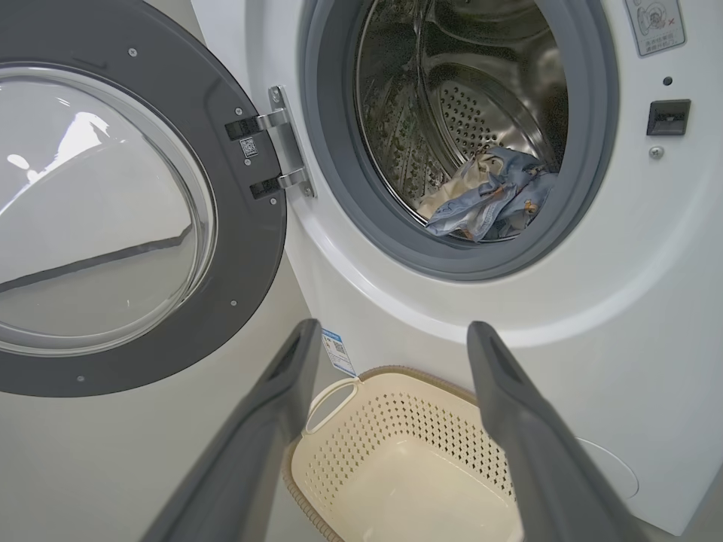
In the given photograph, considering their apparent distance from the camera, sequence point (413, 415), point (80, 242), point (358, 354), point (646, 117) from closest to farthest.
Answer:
point (646, 117)
point (80, 242)
point (413, 415)
point (358, 354)

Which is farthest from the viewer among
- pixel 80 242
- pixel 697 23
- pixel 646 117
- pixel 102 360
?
pixel 102 360

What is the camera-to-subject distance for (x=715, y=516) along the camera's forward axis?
305mm

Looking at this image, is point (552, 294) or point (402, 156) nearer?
point (552, 294)

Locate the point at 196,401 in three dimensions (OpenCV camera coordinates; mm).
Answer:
(-328, 262, 753)

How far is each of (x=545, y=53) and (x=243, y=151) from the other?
0.424 m

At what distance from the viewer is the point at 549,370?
0.349 metres

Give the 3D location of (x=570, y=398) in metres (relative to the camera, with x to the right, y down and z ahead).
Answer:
(0.206, 0.126, 0.348)

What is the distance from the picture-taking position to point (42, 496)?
2.064 ft

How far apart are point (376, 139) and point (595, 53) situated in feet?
1.333

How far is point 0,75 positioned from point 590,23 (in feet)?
1.512

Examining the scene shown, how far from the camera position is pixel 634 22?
19.6cm

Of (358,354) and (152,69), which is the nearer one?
(152,69)

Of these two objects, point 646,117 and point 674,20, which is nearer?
point 674,20

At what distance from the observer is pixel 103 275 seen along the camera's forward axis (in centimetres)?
39.9

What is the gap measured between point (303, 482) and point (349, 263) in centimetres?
28.1

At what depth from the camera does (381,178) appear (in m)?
0.492

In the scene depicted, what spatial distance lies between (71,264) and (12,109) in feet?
0.478

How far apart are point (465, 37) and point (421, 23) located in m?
0.073

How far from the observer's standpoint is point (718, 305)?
0.224 m

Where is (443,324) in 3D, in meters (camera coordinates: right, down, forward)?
(0.101, 0.065, 0.440)

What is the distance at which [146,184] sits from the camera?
0.383 metres

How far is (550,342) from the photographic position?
33.3 cm
